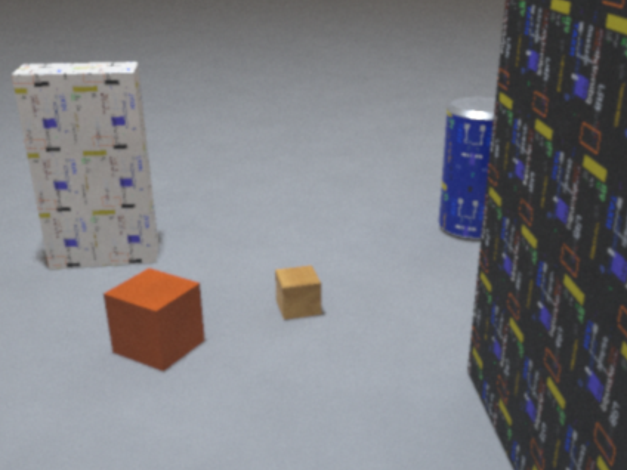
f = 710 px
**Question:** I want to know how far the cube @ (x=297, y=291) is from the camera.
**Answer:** 52.8 cm

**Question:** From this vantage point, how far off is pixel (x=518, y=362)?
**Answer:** 37.2 cm

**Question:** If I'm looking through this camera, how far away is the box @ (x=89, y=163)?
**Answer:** 58.2 cm

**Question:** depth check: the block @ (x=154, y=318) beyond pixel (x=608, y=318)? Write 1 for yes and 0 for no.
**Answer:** 1

